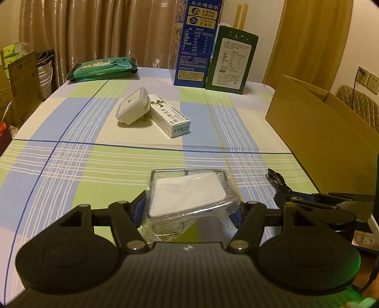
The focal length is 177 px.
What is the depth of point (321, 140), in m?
0.240
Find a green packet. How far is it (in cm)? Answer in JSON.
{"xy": [102, 67], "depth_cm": 42.3}
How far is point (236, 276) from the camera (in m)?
0.044
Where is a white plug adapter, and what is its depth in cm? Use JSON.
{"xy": [132, 109], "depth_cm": 27.0}
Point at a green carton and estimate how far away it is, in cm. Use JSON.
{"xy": [230, 59], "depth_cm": 43.2}
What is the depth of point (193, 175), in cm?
14.0
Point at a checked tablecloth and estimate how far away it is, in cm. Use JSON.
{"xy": [95, 165], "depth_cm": 21.8}
